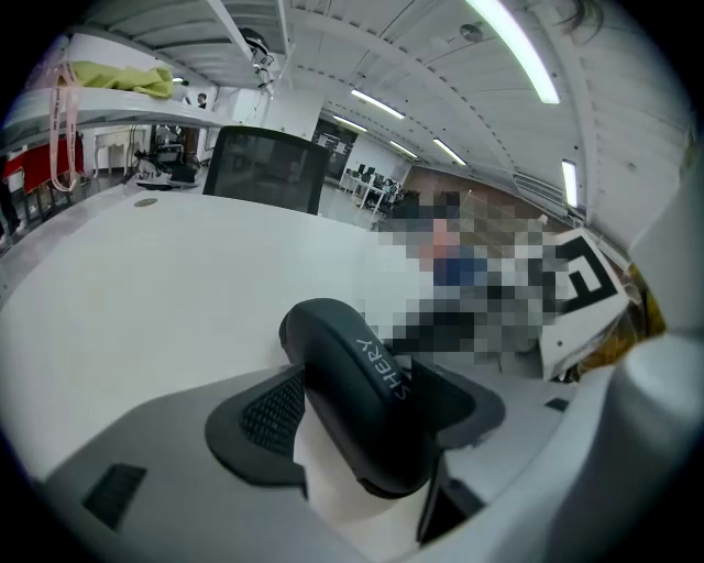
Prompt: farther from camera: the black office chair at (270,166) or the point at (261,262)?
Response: The black office chair at (270,166)

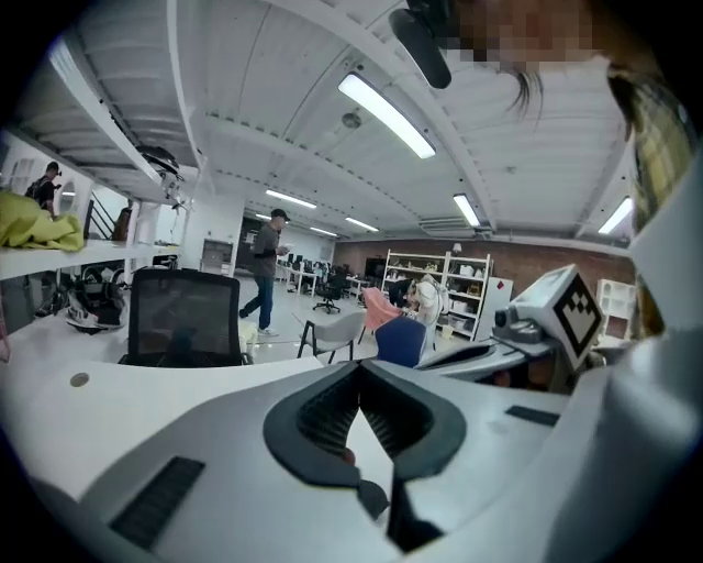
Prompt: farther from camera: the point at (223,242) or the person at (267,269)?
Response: The point at (223,242)

